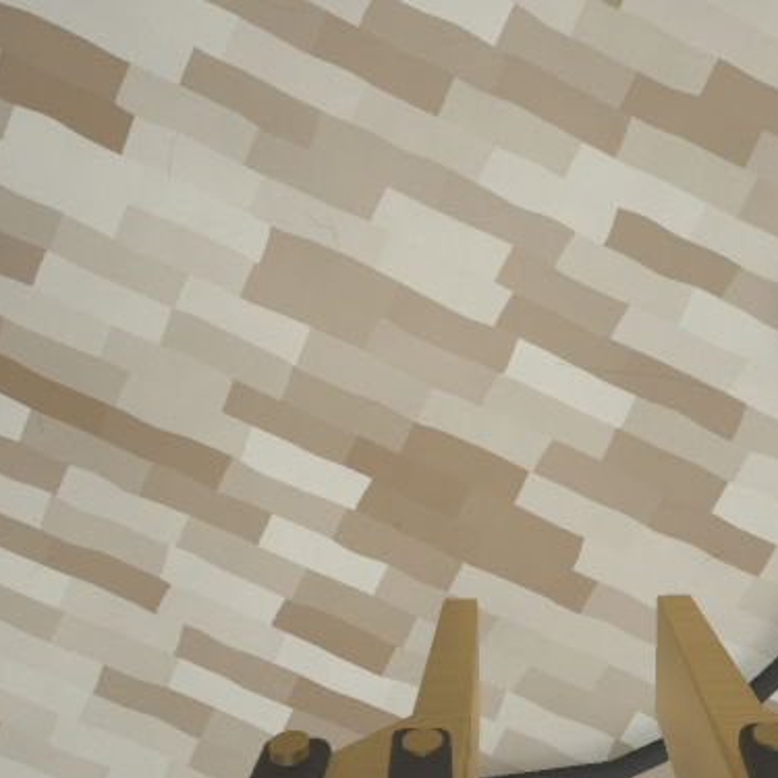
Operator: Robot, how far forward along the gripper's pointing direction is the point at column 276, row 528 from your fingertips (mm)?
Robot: Approx. 88 millimetres.
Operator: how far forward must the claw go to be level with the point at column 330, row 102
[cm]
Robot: It's 8.6 centimetres.
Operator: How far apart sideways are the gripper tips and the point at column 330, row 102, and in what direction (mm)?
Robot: About 52 millimetres left, I think.
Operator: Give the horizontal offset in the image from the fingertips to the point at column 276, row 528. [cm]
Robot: 7.1 centimetres left, roughly.
